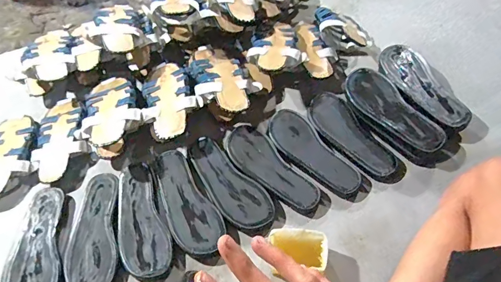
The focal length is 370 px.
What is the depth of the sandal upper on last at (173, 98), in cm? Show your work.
Opposite edges: (164, 63), (164, 141)
Actual size ≈ 17.4 cm
Size in the image = 141 - 63 = 78 px
Distance from the camera = focal length · actual size / size in the image = 370 · 17.4 / 78 = 82.5 cm
